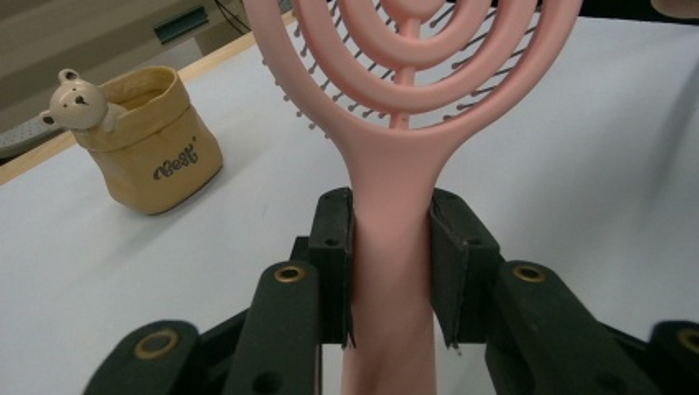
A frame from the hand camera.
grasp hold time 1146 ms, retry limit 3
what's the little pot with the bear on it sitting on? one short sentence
The pot is sitting on a white surface.
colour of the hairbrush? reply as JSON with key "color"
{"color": "pink"}
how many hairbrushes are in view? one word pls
One
Out of the surface at (526, 239) and the pouch @ (154, 139), which one is the farther away?
The pouch @ (154, 139).
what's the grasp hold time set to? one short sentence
The grasp hold time is 1146 ms.
